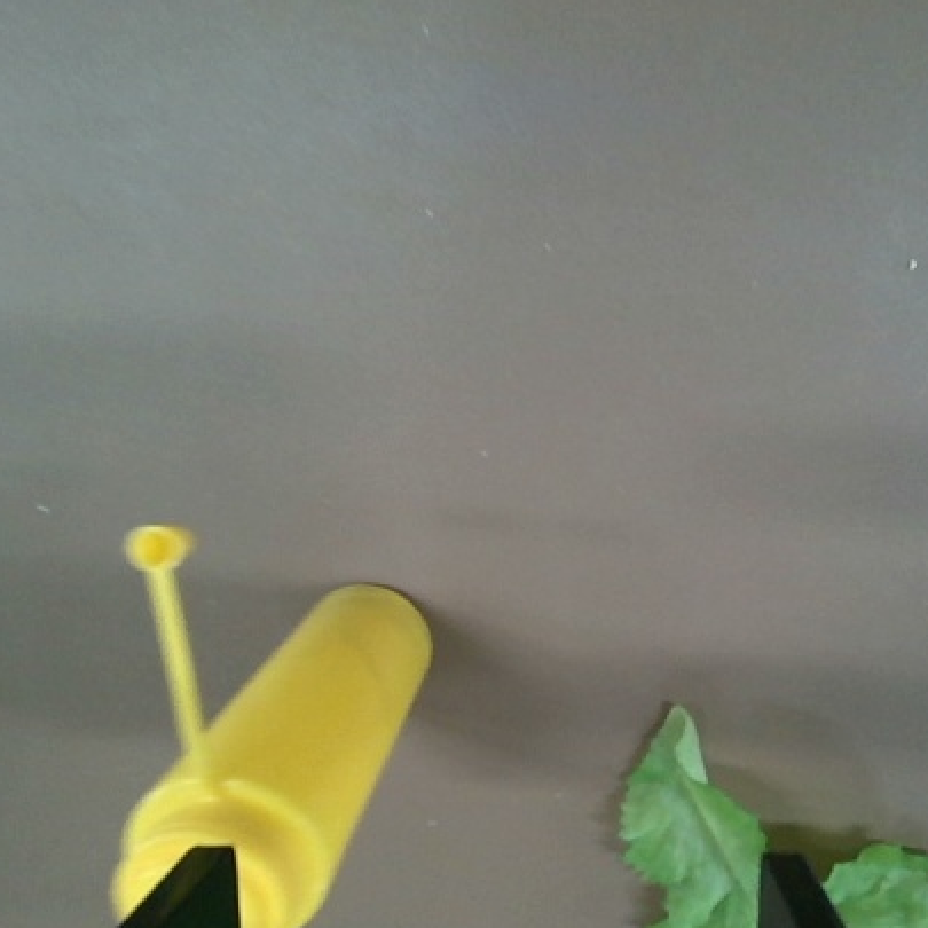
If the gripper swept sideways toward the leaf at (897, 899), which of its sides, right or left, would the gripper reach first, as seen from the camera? Left.
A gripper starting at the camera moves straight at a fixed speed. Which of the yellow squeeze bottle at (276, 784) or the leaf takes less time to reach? The yellow squeeze bottle.
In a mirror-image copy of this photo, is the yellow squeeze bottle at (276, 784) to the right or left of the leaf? Right.
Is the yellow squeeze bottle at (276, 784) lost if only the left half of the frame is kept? No.
